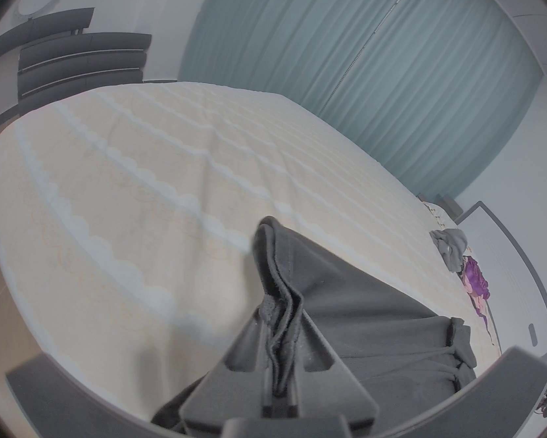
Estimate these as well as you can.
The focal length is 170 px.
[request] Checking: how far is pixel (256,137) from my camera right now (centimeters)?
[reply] Relative to the camera, pixel (256,137) sits at a depth of 30.9cm.
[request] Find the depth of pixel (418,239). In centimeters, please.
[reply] The range from the camera to pixel (418,239) is 42.0cm.
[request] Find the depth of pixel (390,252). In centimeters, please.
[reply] The distance between the lens and pixel (390,252) is 27.1cm.
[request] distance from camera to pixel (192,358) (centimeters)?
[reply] The z-distance from the camera to pixel (192,358) is 8.0cm.
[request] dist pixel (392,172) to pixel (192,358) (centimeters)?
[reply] A string stretched from pixel (392,172) to pixel (192,358) would measure 186.1cm.
